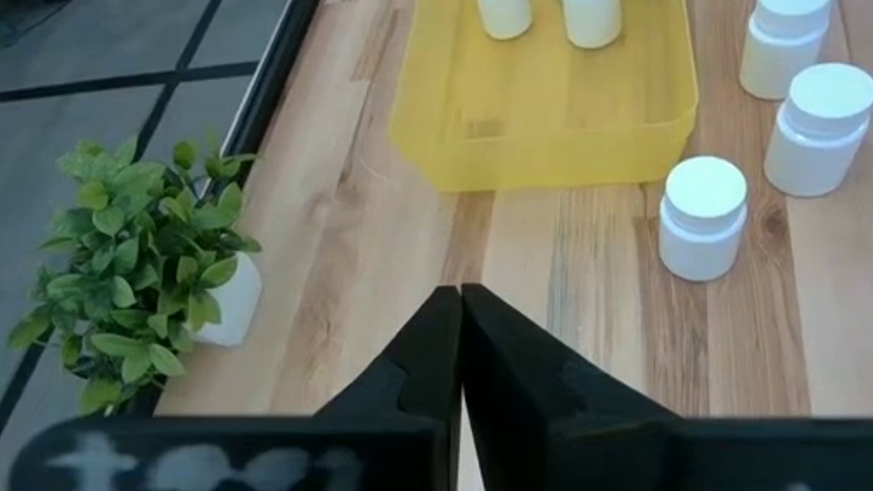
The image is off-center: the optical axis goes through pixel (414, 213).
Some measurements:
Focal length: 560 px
How far is the bottle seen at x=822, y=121 from the closed-fingertip point along each camera axis (x right, y down, z forward)? Report x, y, z in inches, measured from the fingertips.
7.5, -2.5, 6.4

Please determine the vector pointing from the gripper's fingertips to the small plant, with components in inches along the camera axes (x right, y down, z forward).
-6.4, -0.1, 8.3

